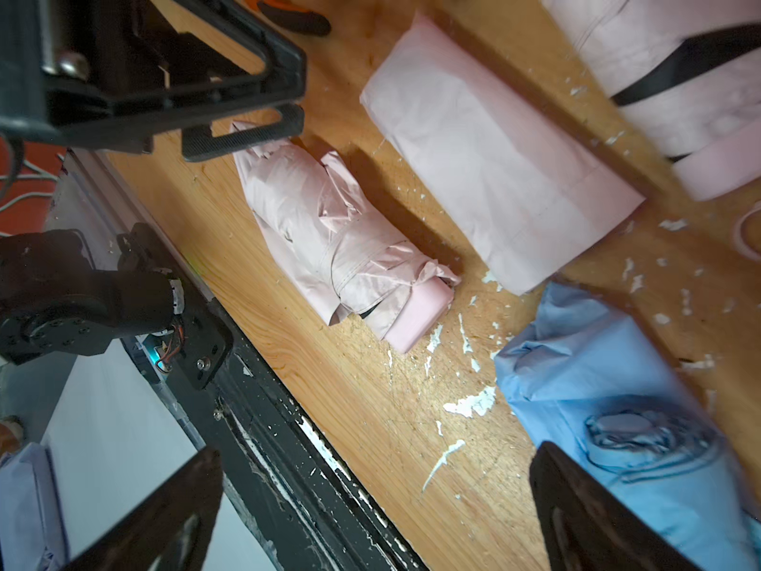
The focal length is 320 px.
gripper has to go left to reach the bare pink umbrella at [343, 237]? Yes or no?
Yes.
If I want the jaws centered on the bare pink umbrella at [343, 237] vertically in the wrist view, how far up or down do I go?
Up: 0.6 inches.
The blue umbrella at [649, 444] is on the left or the right of the end effector?
Right.
Distance from the jaw tips to the bare pink umbrella at [343, 237] along the approach axis?
5.6 inches.
